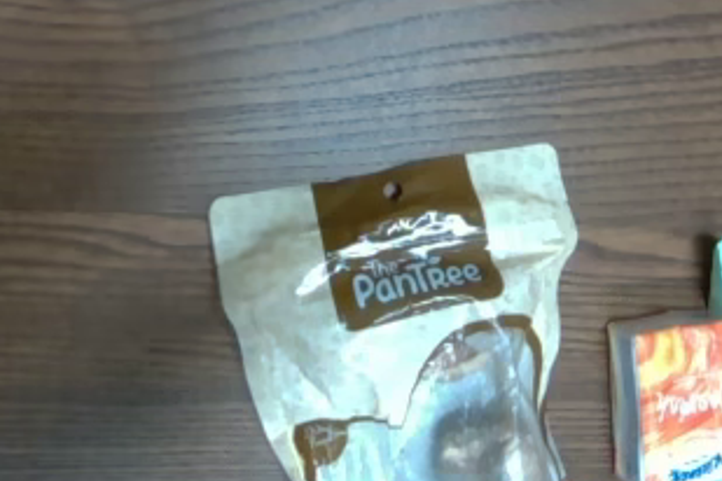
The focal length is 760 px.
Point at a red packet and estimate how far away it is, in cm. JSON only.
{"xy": [678, 363], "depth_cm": 33.3}
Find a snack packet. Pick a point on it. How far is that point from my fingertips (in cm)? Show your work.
Where the fingertips would meet: pixel (368, 454), depth ≈ 9.5 cm
Snack packet: pixel (386, 267), depth ≈ 30.8 cm
Forward = object depth - fingertip depth = 30.8 - 9.5 = 21.3 cm
Right of the fingertips ≈ 0.5 cm
Down from the fingertips ≈ -0.1 cm
Distance = √(forward² + right² + down²) = √(21.3² + 0.5² + (-0.1)²) = 21.3 cm
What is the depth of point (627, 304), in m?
0.355
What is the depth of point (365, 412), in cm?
31.5
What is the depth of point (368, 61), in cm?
32.5
